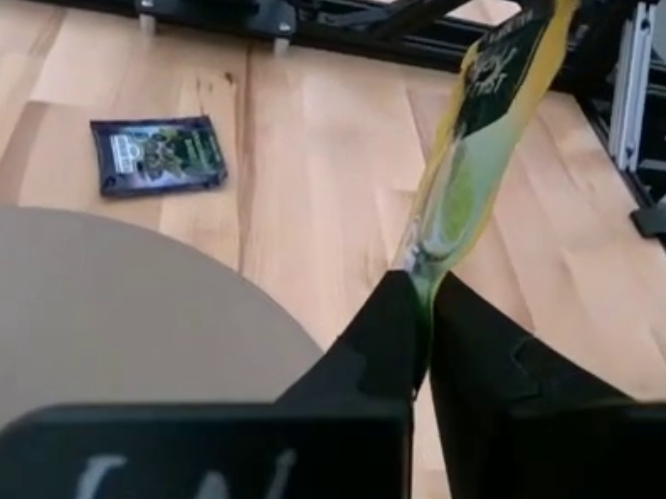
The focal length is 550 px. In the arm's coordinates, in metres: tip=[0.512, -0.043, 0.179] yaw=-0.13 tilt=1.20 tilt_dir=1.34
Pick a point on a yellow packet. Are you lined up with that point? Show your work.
Yellow packet: at (510, 66)
Going straight down, the gripper lands at: (421, 299)
Gap right in the image ≈ 0.007 m
Gap up in the image ≈ 0.027 m
Image right, in the arm's axes = (cos(yaw), sin(yaw)) = (cos(-0.13), sin(-0.13)) = (0.992, -0.130)
Image up, in the arm's axes = (-sin(yaw), cos(yaw)) = (0.130, 0.992)
Move = gap right * image right + gap up * image up = 0.007 * (0.992, -0.130) + 0.027 * (0.130, 0.992) = (0.010, 0.026) m
Target = tip + move = (0.512, -0.043) + (0.010, 0.026) = (0.522, -0.017) m
Distance to move = sqrt(0.010^2 + 0.026^2) = 0.028 m
Lined up (within 0.02 m)? 0.028 >= 0.02, so no
